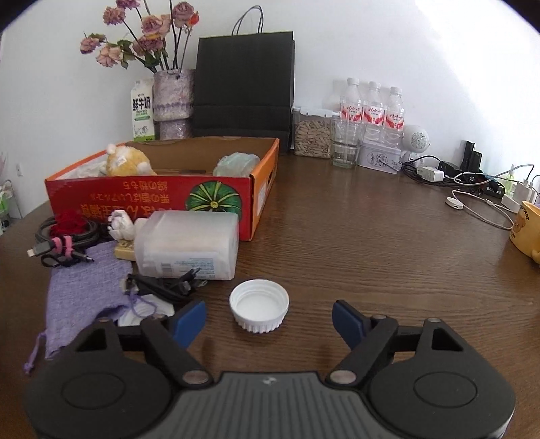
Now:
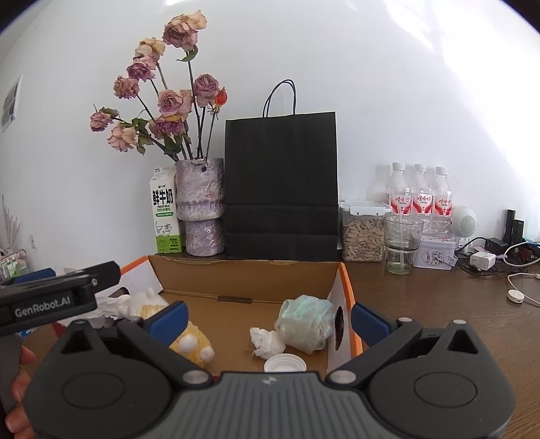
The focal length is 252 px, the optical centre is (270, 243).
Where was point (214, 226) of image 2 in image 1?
[184, 125]
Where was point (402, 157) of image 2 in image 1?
[357, 75]
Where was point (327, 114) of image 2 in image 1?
[286, 33]
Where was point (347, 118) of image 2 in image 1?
[308, 40]
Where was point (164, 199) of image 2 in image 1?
[142, 105]
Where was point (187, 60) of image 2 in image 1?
out of view
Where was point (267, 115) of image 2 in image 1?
[236, 34]
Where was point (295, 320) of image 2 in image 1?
[228, 167]
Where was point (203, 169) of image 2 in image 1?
[177, 77]
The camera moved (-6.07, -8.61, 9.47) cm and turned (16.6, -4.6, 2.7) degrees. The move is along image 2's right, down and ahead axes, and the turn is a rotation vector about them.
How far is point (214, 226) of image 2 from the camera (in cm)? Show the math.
Same point in image 1: (184, 125)
Lens distortion: too large to triangulate
Depth: about 61.9 cm
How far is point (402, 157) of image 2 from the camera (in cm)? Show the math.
Same point in image 1: (357, 75)
Lens distortion: too large to triangulate
Depth: about 55.3 cm
